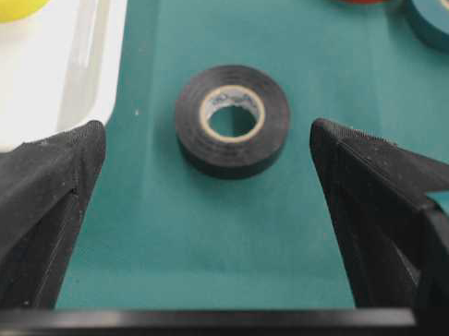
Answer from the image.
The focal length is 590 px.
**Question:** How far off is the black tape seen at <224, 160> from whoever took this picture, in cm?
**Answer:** 32.1 cm

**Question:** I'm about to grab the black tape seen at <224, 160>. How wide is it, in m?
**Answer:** 0.063 m

